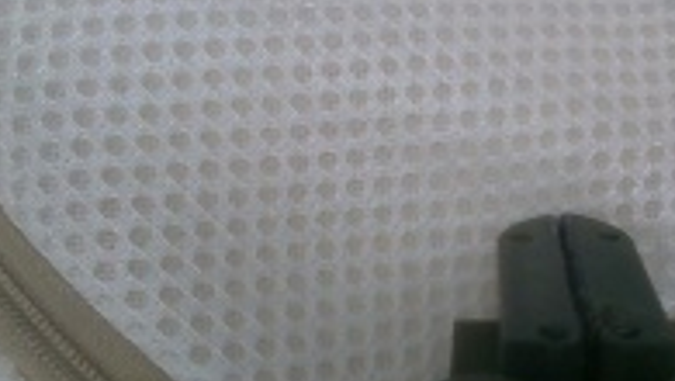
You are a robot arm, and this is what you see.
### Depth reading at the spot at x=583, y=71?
3.7 inches

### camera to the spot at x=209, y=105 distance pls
3.9 inches

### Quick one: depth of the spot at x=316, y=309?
3.8 inches

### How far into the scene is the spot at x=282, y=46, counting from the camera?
3.9 inches

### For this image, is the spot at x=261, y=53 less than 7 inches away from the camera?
Yes

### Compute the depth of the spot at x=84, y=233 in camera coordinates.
3.9 inches

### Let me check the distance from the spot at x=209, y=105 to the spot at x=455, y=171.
1.2 inches

